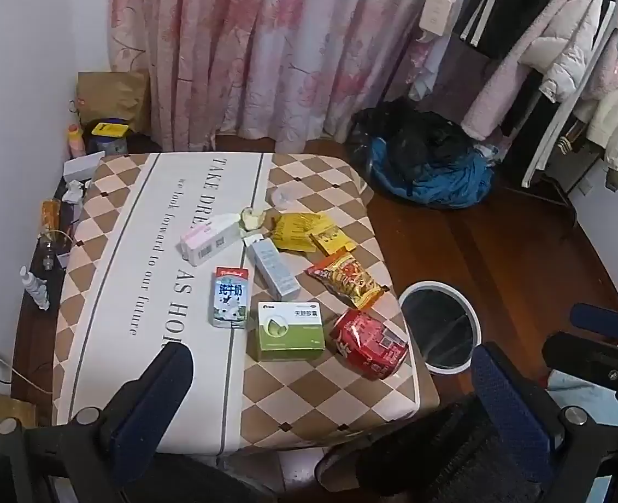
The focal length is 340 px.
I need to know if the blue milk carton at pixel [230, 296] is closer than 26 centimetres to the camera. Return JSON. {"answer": false}
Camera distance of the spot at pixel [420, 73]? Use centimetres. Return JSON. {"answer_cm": 112.1}
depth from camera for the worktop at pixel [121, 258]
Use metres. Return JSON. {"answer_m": 0.496}
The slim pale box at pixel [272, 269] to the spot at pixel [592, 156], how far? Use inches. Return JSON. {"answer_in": 78.6}
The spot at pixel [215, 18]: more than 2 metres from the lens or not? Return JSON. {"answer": false}
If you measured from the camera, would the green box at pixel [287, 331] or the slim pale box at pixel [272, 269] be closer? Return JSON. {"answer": "green box"}
